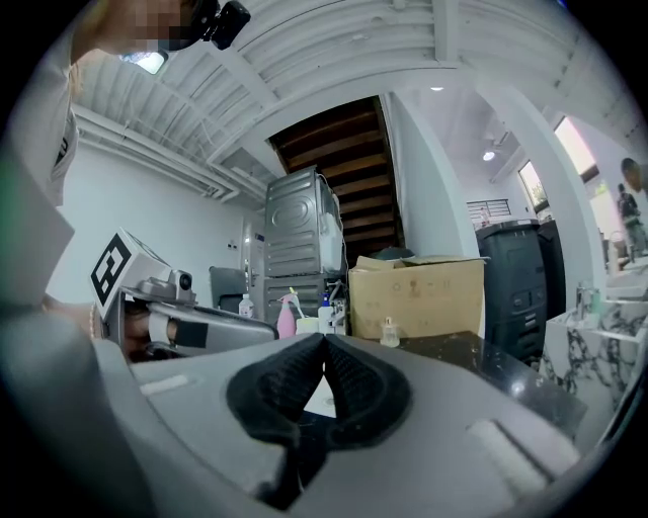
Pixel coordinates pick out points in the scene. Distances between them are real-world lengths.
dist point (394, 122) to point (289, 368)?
2.107 m

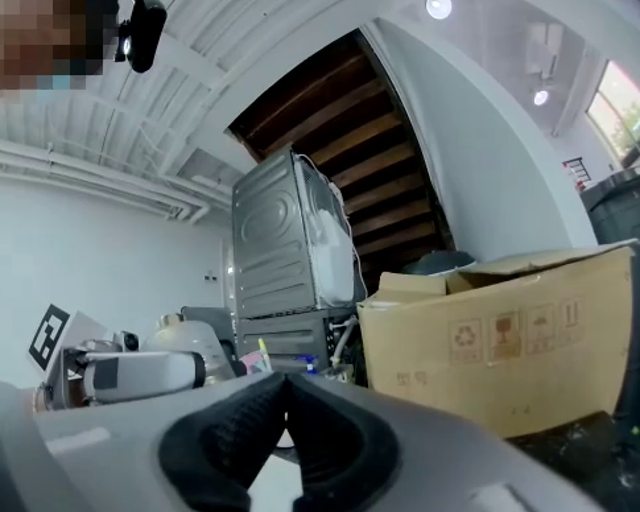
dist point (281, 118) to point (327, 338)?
1.665 m

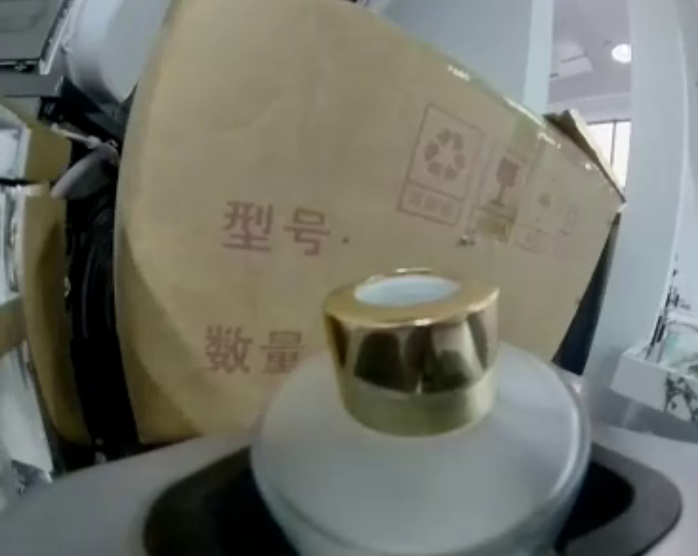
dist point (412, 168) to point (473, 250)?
0.085 m

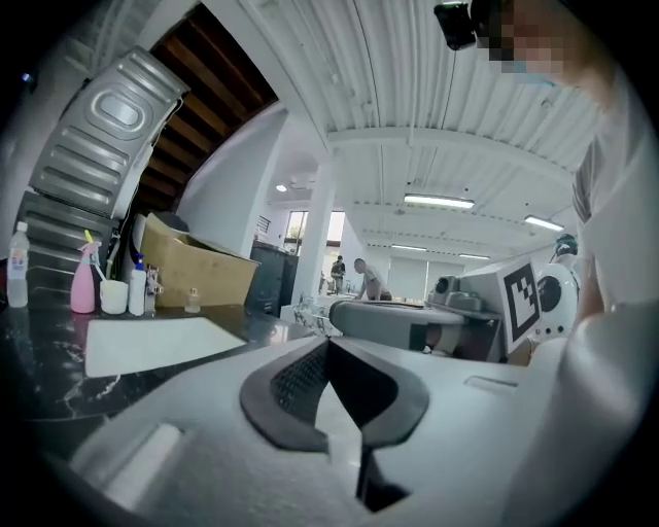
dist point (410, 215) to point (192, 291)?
3.840 m

